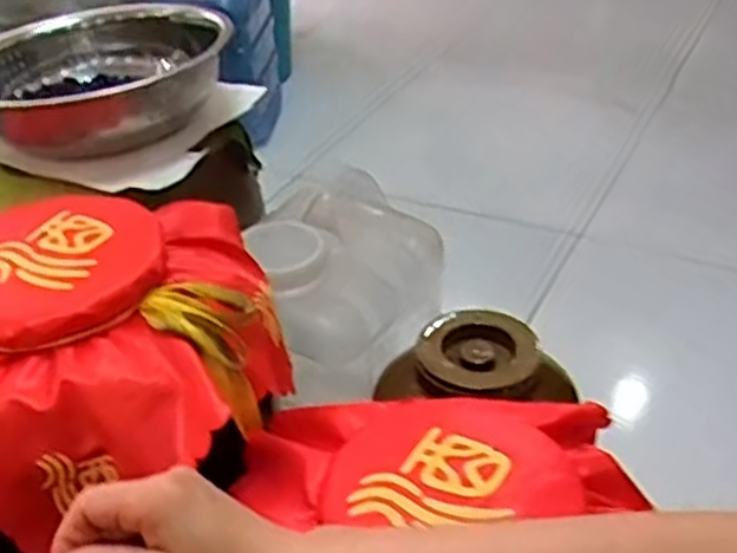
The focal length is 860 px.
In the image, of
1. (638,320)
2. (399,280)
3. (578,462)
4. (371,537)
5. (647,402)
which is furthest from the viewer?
(647,402)

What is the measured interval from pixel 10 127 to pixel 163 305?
1.164 ft

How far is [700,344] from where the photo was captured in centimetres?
147.6

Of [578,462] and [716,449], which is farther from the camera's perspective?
[716,449]

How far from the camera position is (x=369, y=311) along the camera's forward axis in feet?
2.948

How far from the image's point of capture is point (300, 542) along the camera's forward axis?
359 mm

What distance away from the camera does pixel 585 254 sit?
56.84 inches

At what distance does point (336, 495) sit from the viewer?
0.600 m

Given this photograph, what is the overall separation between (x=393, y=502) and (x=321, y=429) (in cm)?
13.4

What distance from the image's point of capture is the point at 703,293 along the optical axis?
137.3 cm

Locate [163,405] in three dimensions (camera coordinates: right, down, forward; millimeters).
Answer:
(-158, 100, 656)

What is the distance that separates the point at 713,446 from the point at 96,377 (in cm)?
134.0

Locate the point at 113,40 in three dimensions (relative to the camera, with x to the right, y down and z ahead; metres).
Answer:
(-0.300, -0.278, 1.012)

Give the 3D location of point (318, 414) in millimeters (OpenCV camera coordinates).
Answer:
(-41, 113, 701)

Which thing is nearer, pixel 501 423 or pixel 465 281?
pixel 501 423

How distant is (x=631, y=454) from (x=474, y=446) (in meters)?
1.296

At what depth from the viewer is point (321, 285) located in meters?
0.864

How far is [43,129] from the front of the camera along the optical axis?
35.12 inches

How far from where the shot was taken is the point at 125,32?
1.009 m

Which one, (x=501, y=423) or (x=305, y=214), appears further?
(x=305, y=214)

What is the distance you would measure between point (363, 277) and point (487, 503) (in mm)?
363

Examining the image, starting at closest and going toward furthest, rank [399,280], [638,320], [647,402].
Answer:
[399,280]
[638,320]
[647,402]

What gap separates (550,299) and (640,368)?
0.216m
